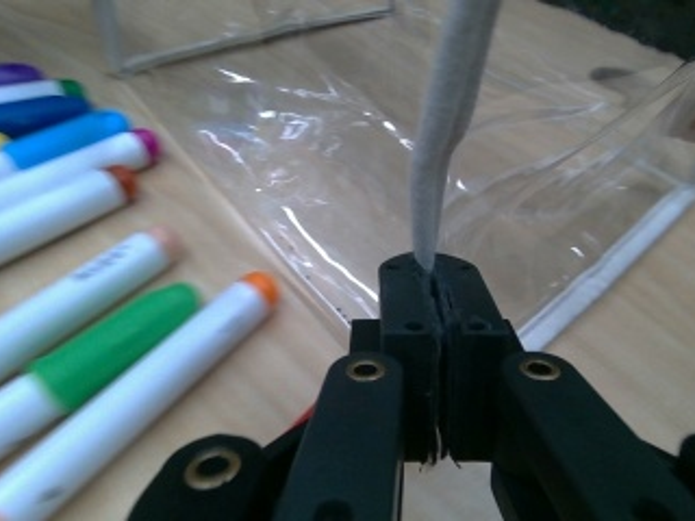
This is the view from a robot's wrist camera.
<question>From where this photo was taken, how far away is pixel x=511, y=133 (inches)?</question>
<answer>10.1 inches.</answer>
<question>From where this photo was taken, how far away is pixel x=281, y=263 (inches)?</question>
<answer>7.2 inches.</answer>
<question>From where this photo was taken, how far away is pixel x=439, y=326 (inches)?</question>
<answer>3.2 inches.</answer>
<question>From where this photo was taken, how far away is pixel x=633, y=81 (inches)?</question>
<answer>12.4 inches.</answer>
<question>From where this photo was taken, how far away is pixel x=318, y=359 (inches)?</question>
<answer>6.2 inches.</answer>
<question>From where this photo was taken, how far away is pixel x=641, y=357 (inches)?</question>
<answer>6.5 inches.</answer>
